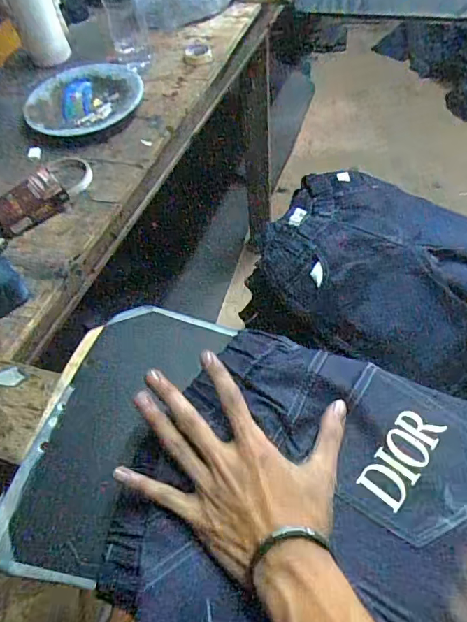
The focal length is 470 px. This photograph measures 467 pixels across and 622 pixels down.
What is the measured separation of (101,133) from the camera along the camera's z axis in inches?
28.72

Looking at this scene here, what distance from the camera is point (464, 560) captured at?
0.319 meters

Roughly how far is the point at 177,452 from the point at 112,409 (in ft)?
0.284

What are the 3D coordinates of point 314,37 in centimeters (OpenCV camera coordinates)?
(20.3, -68.3, 116.3)

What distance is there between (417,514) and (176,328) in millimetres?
267

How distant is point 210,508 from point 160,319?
0.201 metres

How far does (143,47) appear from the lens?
865 mm

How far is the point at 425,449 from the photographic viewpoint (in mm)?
376

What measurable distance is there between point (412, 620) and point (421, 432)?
0.135 meters

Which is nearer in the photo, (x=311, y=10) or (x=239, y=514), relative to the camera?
(x=239, y=514)

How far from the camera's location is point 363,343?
2.933 feet

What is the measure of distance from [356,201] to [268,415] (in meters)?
0.603

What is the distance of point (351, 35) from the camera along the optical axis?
155.4 centimetres

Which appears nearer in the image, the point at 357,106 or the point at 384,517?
the point at 384,517

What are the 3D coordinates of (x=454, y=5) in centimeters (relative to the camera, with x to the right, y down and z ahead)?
(44.5, -61.4, 93.7)

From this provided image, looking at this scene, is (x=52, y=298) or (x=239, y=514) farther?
(x=52, y=298)

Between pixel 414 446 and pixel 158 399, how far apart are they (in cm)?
21.1

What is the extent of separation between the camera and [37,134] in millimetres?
730

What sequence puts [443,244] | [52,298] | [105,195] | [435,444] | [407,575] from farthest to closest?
[443,244] > [105,195] > [52,298] > [435,444] > [407,575]

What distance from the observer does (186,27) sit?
90.4 centimetres

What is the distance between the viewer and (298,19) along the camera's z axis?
105.9cm

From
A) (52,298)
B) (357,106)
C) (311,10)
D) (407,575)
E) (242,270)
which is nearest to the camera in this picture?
(407,575)

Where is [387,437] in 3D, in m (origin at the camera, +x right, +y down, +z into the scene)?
(0.126, 0.104, 0.380)
